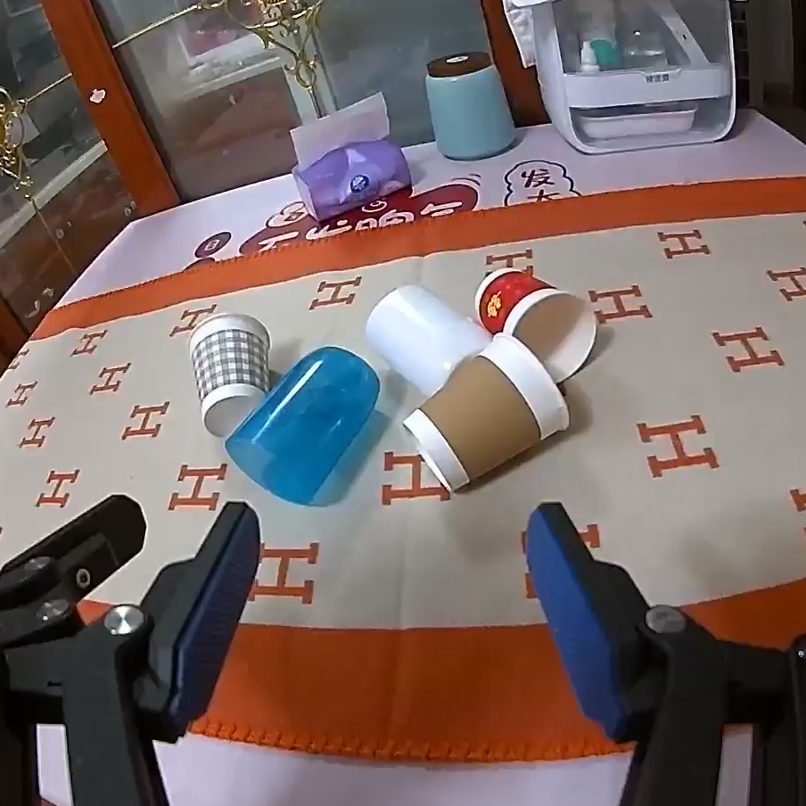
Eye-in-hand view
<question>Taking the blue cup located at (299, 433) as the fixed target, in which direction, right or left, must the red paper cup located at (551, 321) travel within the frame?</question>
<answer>left</answer>
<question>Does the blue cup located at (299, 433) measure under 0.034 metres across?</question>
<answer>nope</answer>
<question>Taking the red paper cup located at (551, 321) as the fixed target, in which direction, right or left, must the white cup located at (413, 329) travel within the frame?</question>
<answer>right</answer>
